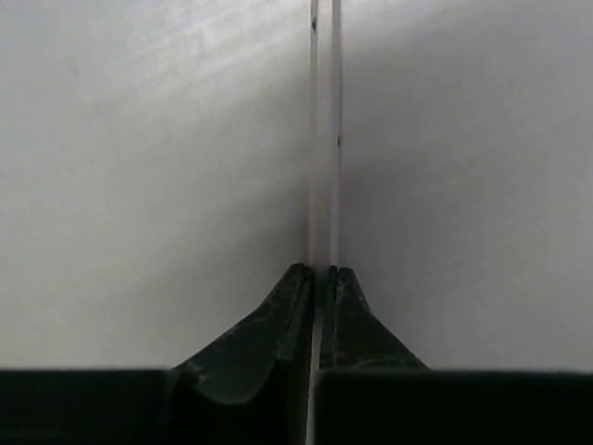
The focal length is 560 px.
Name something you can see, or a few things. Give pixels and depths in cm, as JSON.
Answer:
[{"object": "chopsticks", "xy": [319, 85], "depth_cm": 13.6}]

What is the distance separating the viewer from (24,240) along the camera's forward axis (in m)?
0.15

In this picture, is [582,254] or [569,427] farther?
[582,254]

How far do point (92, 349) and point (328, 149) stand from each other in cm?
8.8

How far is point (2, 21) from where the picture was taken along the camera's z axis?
13.8 centimetres

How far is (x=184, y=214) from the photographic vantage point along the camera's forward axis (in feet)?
0.49

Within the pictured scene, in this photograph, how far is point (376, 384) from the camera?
1.33 inches

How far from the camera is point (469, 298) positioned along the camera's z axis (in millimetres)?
149

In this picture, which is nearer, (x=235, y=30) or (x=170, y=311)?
(x=235, y=30)

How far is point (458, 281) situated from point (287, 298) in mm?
56

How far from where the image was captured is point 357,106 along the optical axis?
0.14 meters

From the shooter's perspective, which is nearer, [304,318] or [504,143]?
[304,318]

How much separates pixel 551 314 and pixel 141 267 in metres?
0.11

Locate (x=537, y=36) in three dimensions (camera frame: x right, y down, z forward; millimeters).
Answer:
(58, -45, 129)

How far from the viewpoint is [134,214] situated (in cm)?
14.9

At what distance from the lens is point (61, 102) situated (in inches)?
5.59

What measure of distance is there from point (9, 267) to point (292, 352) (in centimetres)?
10.0

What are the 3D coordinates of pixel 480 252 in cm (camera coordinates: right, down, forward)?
(5.0, 0.8, 14.5)
